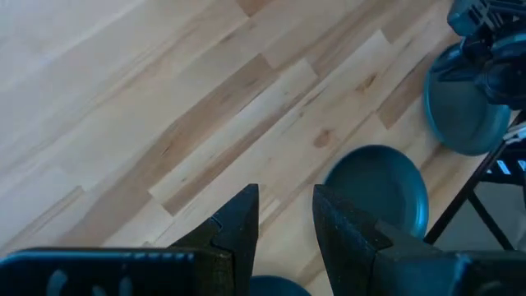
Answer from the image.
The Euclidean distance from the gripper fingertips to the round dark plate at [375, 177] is 35 cm.
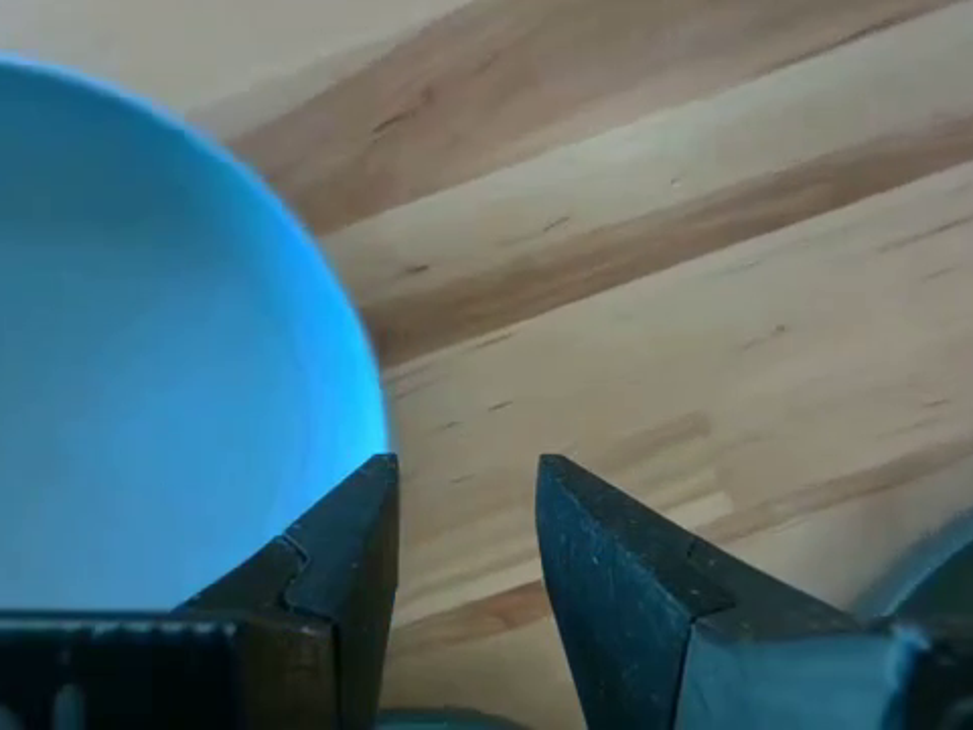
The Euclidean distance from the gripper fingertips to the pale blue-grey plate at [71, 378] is 14 cm.
